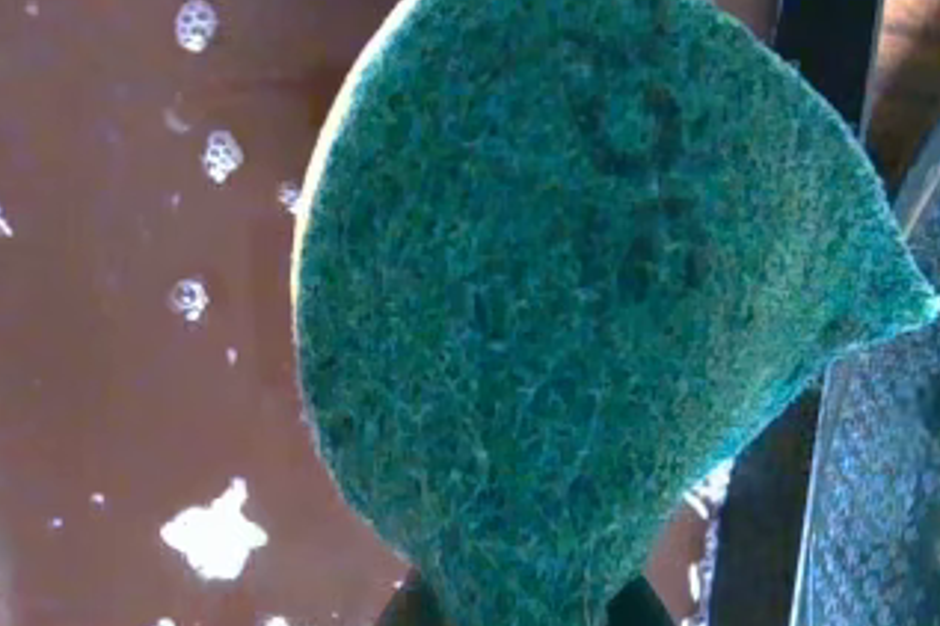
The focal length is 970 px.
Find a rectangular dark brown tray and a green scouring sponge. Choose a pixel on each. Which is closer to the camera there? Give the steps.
Rectangular dark brown tray: pixel (13, 223), depth ~ 17.7 cm
Green scouring sponge: pixel (576, 280), depth ~ 8.1 cm
Comparison: 8.1 < 17.7
Answer: green scouring sponge
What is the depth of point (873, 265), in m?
0.092
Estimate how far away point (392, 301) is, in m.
0.080
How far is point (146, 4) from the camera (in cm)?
17.4
